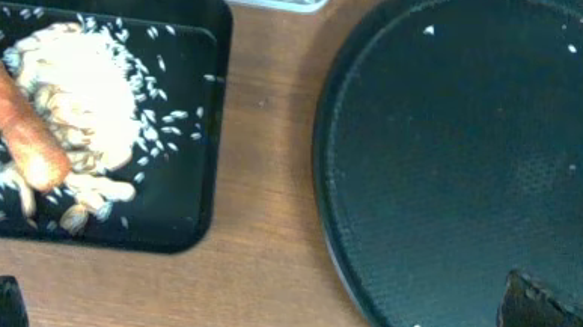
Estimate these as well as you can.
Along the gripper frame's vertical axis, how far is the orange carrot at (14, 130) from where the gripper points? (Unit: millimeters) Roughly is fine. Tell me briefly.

You'd move 65 mm down.

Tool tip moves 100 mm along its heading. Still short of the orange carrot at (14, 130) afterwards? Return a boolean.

true

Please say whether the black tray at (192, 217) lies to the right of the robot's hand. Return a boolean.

false

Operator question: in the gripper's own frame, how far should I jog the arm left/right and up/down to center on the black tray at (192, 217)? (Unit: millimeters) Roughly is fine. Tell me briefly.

Shift 50 mm left and 132 mm down.

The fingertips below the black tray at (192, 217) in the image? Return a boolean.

True.

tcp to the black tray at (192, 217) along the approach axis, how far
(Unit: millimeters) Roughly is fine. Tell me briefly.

Estimated 205 mm.

